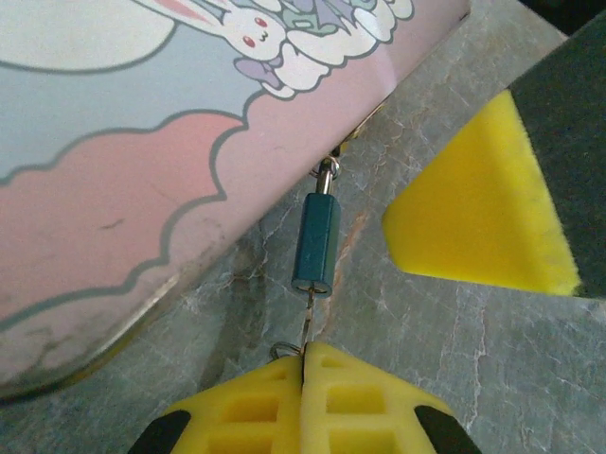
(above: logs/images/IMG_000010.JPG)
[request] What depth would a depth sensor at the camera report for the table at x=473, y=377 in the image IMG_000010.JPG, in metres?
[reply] 0.165 m.
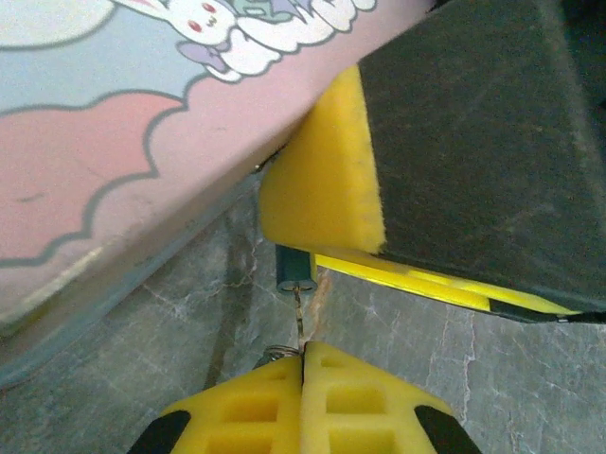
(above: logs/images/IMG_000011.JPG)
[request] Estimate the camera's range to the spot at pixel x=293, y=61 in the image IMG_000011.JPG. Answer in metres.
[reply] 0.070 m.
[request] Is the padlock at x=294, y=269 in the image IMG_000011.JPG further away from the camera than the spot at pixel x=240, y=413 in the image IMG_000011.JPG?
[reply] Yes.
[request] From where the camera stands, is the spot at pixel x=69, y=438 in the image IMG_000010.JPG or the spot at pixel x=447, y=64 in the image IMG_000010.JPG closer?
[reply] The spot at pixel x=69, y=438 in the image IMG_000010.JPG.
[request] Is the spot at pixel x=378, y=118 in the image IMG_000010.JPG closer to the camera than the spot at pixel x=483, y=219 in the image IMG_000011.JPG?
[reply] No.
